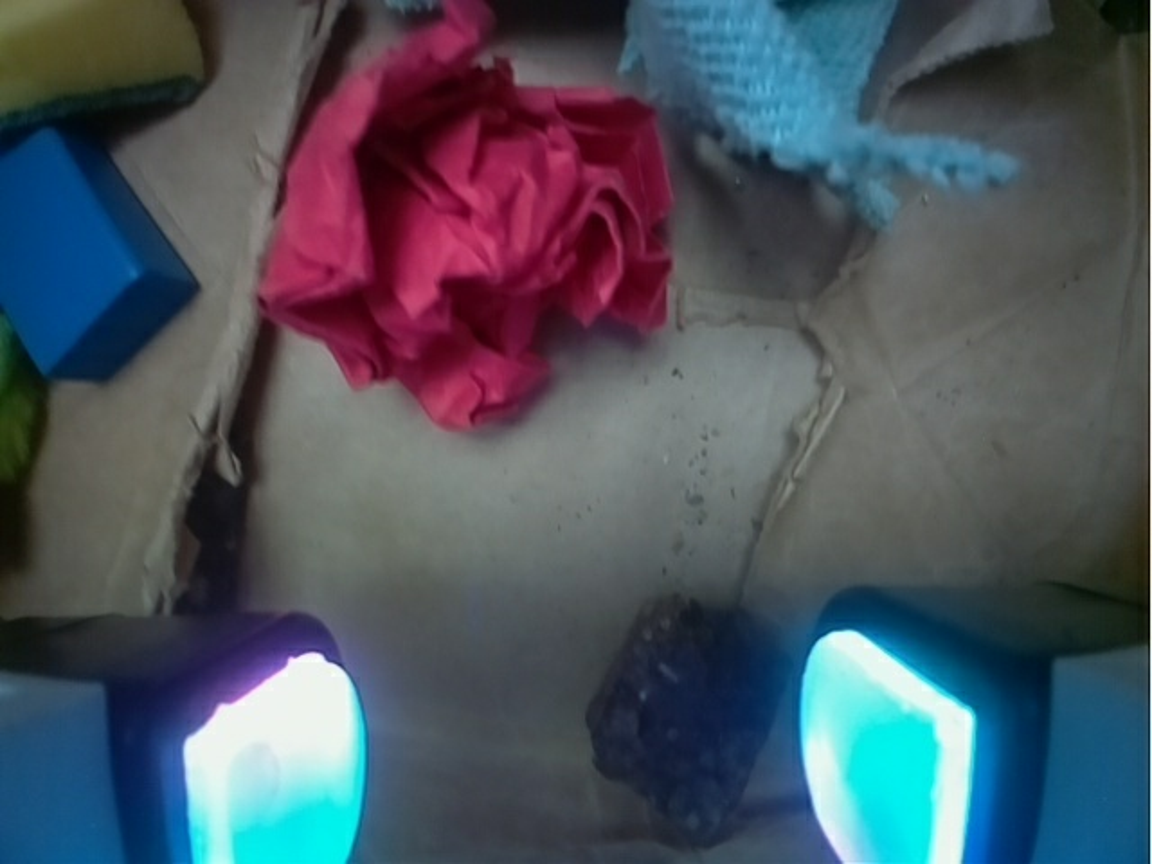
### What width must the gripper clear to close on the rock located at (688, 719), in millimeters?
29 millimeters

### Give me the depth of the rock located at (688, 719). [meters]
0.097 meters

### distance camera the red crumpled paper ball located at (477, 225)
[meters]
0.069 meters

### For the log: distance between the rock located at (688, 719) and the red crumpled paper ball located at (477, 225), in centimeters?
8.3 centimeters

